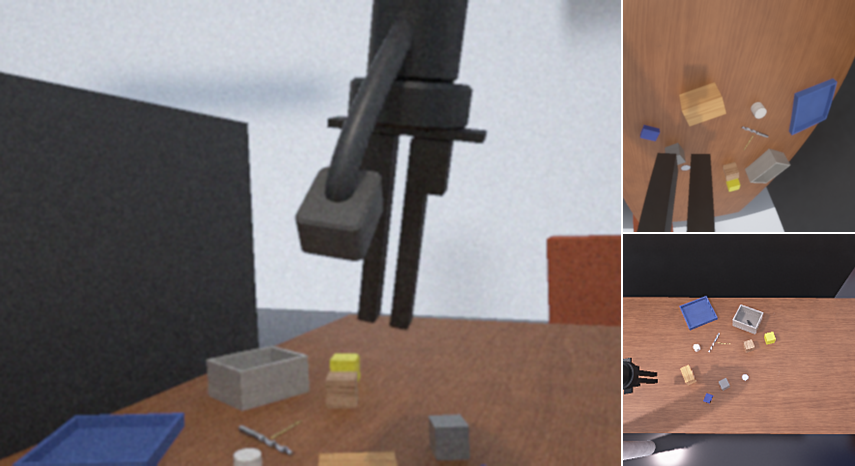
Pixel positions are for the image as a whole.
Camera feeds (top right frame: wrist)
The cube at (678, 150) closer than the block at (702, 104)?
nope
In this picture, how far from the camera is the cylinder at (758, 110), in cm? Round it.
33cm
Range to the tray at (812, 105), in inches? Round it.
17in
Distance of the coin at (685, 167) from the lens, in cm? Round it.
41cm
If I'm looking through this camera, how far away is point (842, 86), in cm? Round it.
67cm
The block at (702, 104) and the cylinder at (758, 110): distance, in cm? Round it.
12cm
